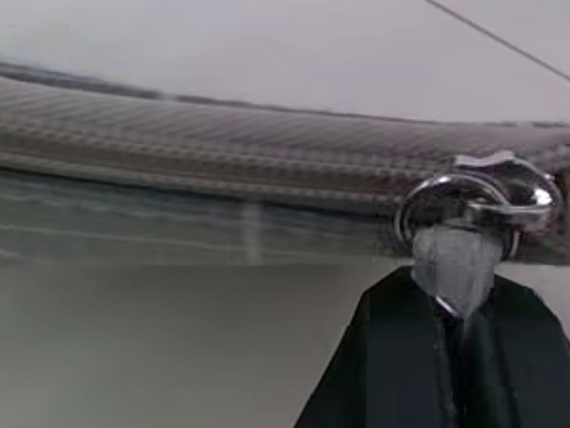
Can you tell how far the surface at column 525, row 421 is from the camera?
About 6.2 cm.
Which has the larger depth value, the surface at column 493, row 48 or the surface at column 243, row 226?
The surface at column 493, row 48.
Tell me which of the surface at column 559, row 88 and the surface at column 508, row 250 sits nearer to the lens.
The surface at column 508, row 250.
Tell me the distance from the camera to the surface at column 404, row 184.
About 7.9 cm.
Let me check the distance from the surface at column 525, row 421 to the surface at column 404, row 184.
About 2.8 cm.
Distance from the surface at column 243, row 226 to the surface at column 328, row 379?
About 2.2 cm.
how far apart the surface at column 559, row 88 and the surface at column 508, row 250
About 16.5 cm.
